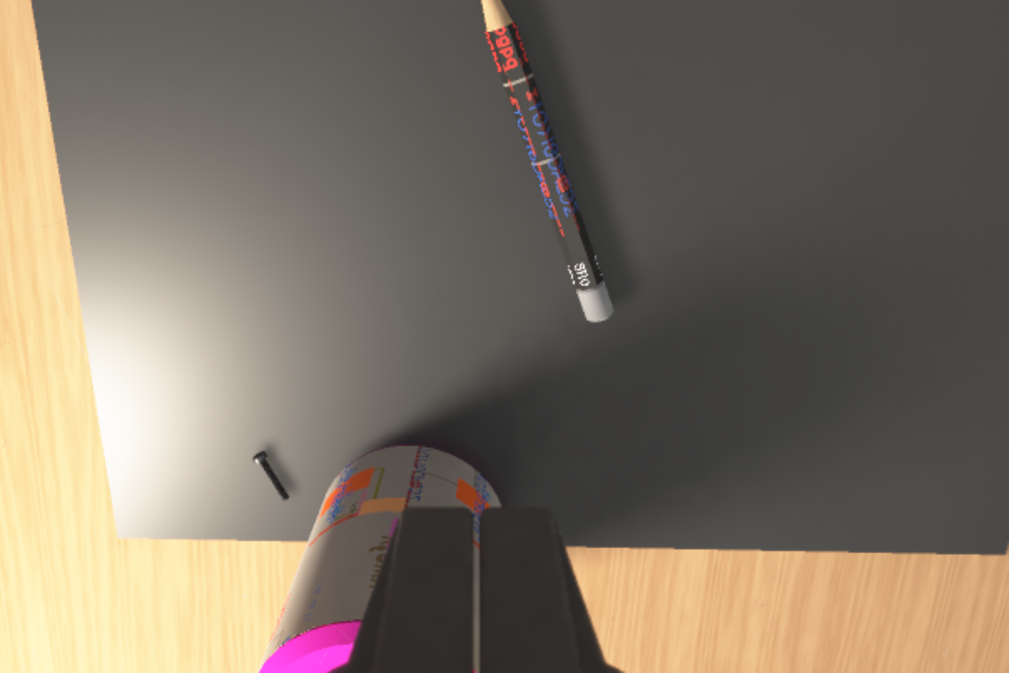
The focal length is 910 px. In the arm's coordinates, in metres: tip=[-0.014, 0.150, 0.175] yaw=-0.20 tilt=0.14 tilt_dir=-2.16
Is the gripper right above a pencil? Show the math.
Pencil: pixel (543, 152)
Where the gripper would land: (512, 159)
Gap right in the picture ≈ 0.010 m
Gap up in the picture ≈ 0.005 m
Picture right, in the arm's axes = (cos(yaw), sin(yaw)) = (cos(-0.20), sin(-0.20)) = (0.980, -0.199)
Picture up, in the arm's axes = (-sin(yaw), cos(yaw)) = (0.199, 0.980)
Move = gap right × picture right + gap up × picture up = 0.010 × (0.980, -0.199) + 0.005 × (0.199, 0.980) = (0.011, 0.003) m
Target = tip + move = (-0.014, 0.150) + (0.011, 0.003) = (-0.003, 0.153) m
Distance to move = √(0.011² + 0.003²) = 0.011 m
Lined up (within 0.02 m)? 0.011 < 0.02, so yes
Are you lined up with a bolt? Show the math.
Bolt: pixel (271, 475)
Where the gripper would land: (512, 159)
Gap right in the picture ≈ -0.094 m
Gap up in the picture ≈ -0.127 m
Picture right, in the arm's axes = (cos(yaw), sin(yaw)) = (cos(-0.20), sin(-0.20)) = (0.980, -0.199)
Picture up, in the arm's axes = (-sin(yaw), cos(yaw)) = (0.199, 0.980)
Move = gap right × picture right + gap up × picture up = -0.094 × (0.980, -0.199) + (-0.127) × (0.199, 0.980) = (-0.117, -0.106) m
Target = tip + move = (-0.014, 0.150) + (-0.117, -0.106) = (-0.131, 0.044) m
Distance to move = √((-0.117)² + (-0.106)²) = 0.158 m
Lined up (within 0.02 m)? 0.158 ≥ 0.02, so no
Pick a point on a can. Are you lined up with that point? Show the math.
Can: pixel (361, 546)
Where the gripper would land: (512, 159)
Gap right in the picture ≈ -0.046 m
Gap up in the picture ≈ -0.112 m
Picture right, in the arm's axes = (cos(yaw), sin(yaw)) = (cos(-0.20), sin(-0.20)) = (0.980, -0.199)
Picture up, in the arm's axes = (-sin(yaw), cos(yaw)) = (0.199, 0.980)
Move = gap right × picture right + gap up × picture up = -0.046 × (0.980, -0.199) + (-0.112) × (0.199, 0.980) = (-0.067, -0.101) m
Target = tip + move = (-0.014, 0.150) + (-0.067, -0.101) = (-0.081, 0.049) m
Distance to move = √((-0.067)² + (-0.101)²) = 0.121 m
Lined up (within 0.02 m)? 0.121 ≥ 0.02, so no
